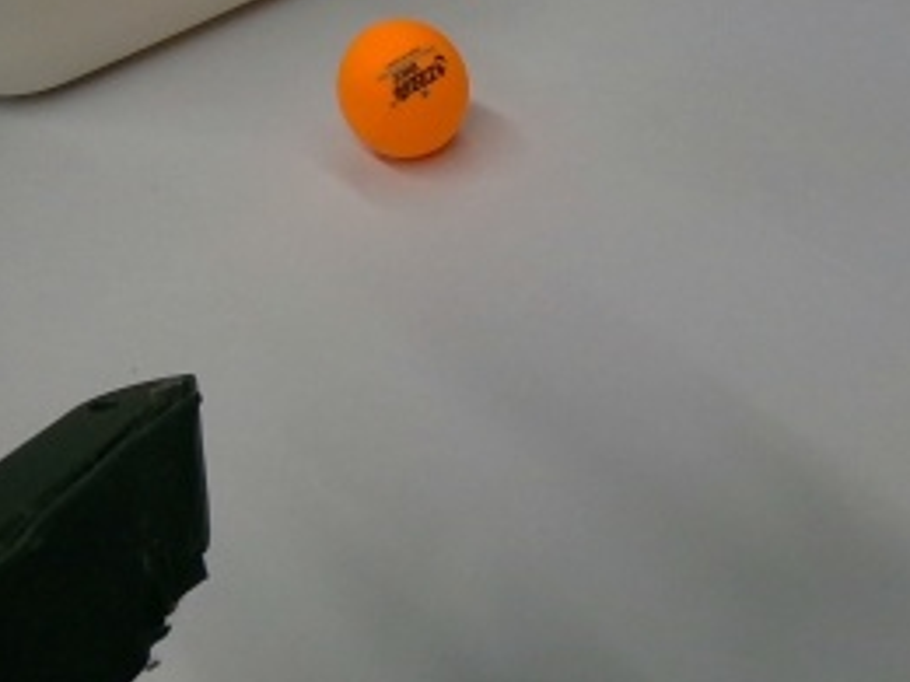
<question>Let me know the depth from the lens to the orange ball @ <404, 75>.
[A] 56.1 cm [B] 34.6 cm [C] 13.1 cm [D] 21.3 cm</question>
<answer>[D]</answer>
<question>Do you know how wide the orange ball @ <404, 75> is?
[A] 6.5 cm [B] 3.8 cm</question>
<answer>[B]</answer>
